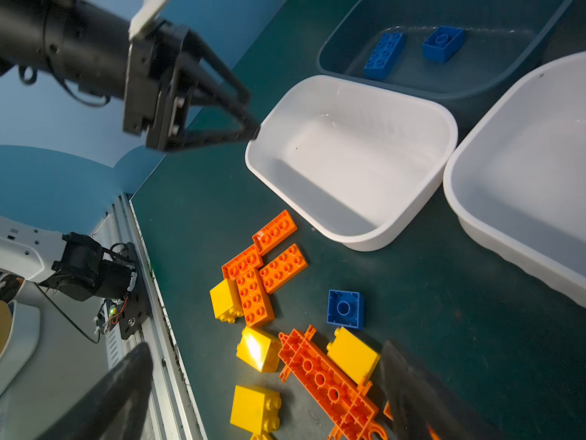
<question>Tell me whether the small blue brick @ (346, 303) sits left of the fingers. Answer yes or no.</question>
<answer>No</answer>
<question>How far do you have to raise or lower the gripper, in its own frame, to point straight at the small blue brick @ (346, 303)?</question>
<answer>You'd move 11.0 cm down.</answer>
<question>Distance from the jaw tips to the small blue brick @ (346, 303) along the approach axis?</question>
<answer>12.9 cm along the approach axis.</answer>
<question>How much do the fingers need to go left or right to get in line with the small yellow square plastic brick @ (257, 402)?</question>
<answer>From here, 0.1 cm to the left.</answer>
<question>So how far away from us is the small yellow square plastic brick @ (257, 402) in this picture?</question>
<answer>25.7 cm.</answer>
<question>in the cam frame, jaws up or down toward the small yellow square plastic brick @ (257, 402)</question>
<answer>Down, as the camera sees it.</answer>
